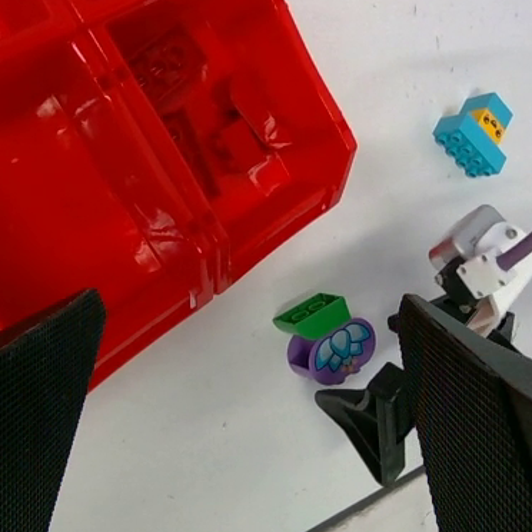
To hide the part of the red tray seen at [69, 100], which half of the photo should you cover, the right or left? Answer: left
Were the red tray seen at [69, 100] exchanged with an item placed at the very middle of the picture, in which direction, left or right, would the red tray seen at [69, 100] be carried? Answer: right
